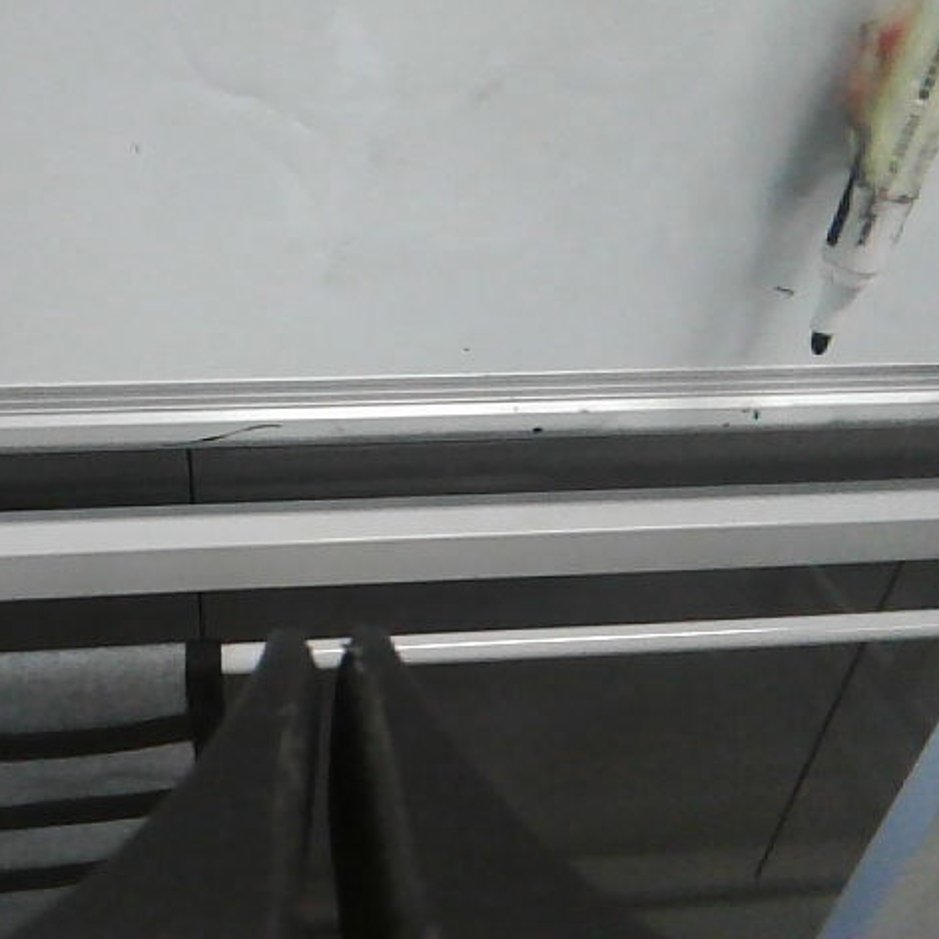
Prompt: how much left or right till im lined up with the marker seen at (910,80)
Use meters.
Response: right by 0.127

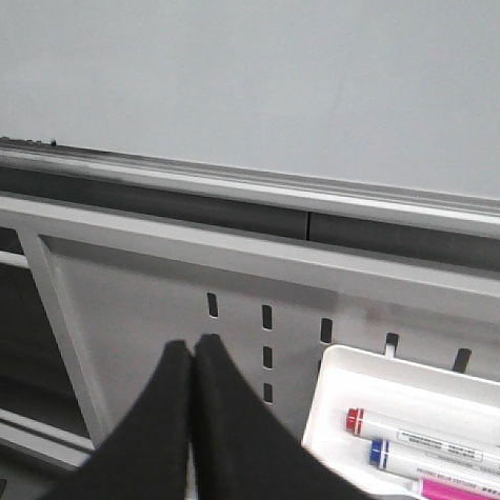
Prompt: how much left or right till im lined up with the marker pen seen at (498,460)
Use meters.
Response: right by 0.172

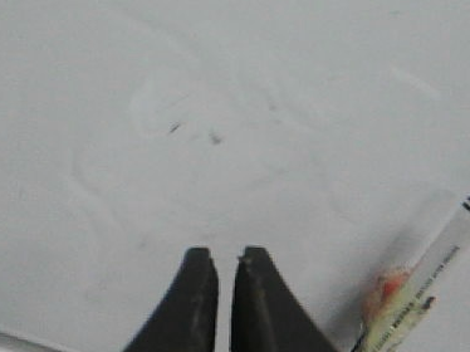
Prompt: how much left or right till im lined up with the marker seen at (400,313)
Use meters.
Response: right by 0.078

